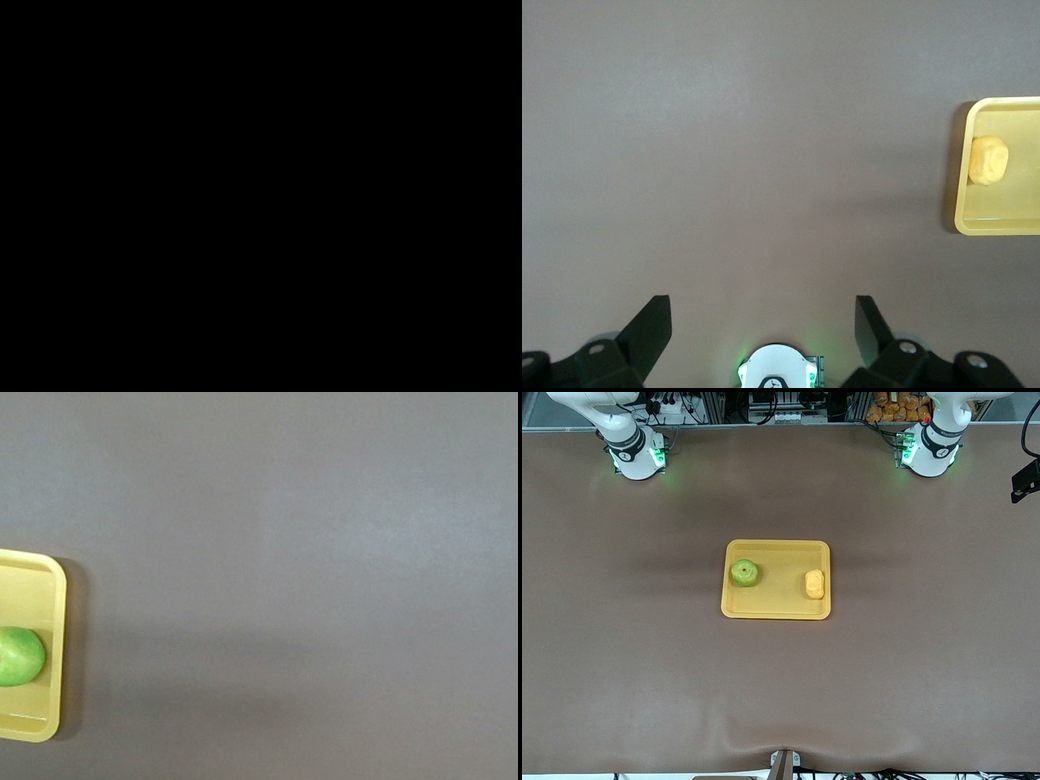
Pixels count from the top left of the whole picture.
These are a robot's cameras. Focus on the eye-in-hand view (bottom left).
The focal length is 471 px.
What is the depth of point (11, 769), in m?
0.699
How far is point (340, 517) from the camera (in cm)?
62.0
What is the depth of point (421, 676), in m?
0.647
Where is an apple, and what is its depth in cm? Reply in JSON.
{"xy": [10, 655], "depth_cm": 59.9}
